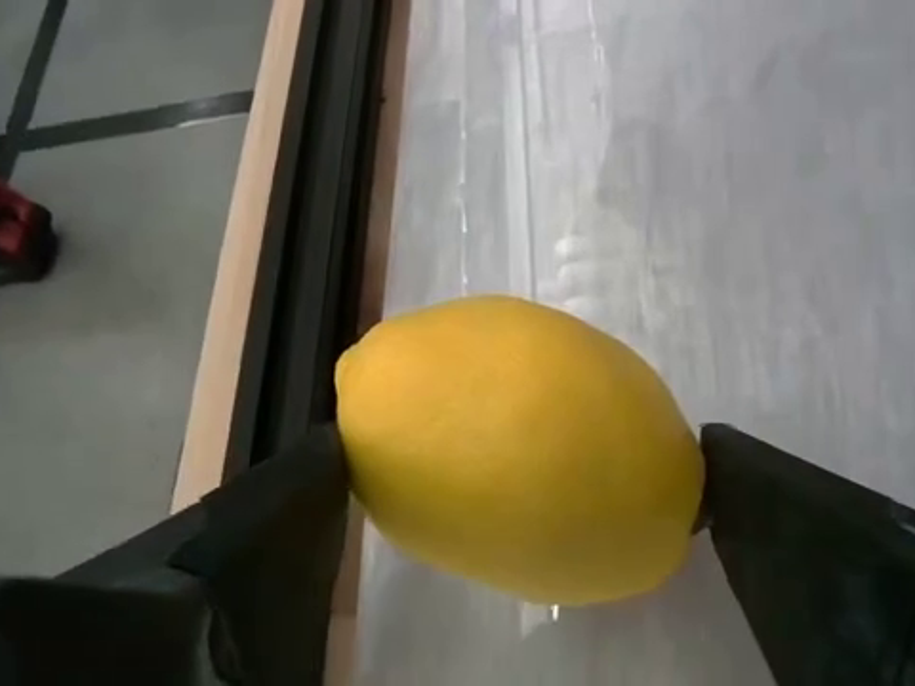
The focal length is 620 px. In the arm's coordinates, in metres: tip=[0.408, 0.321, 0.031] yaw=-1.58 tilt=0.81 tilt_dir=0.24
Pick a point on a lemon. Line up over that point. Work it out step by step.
Lemon: pixel (517, 448)
Where the gripper would land: (526, 456)
Error right in the image ≈ 0.002 m
Error up in the image ≈ -0.003 m
Image right, in the arm's axes = (cos(yaw), sin(yaw)) = (cos(-1.58), sin(-1.58)) = (-0.009, -1.000)
Image up, in the arm's axes = (-sin(yaw), cos(yaw)) = (1.000, -0.009)
Move = error right × image right + error up × image up = 0.002 × (-0.009, -1.000) + (-0.003) × (1.000, -0.009) = (-0.003, -0.002) m
New position = tip + move = (0.408, 0.321) + (-0.003, -0.002) = (0.405, 0.319) m
Length of the move = √((-0.003)² + (-0.002)²) = 0.004 m
Lined up to begin with (within 0.02 m)? 0.004 < 0.02, so yes
